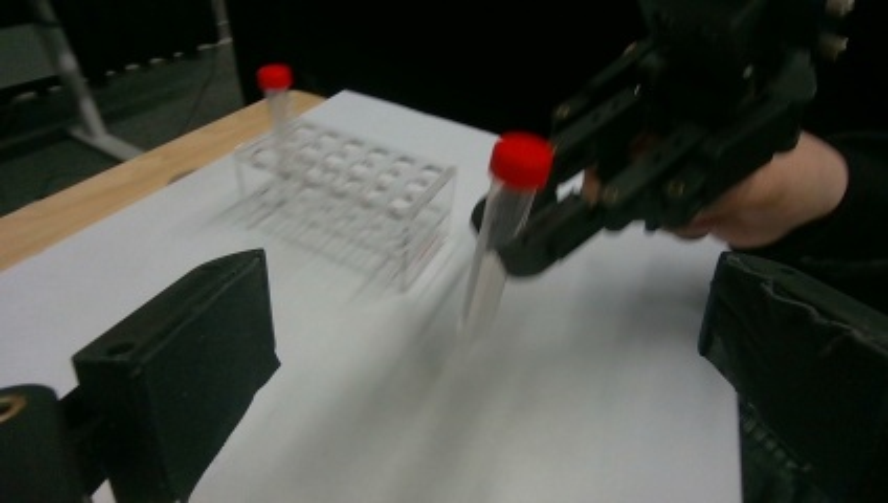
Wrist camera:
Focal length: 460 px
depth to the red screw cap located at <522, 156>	0.155 meters
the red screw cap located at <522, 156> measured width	0.021 meters
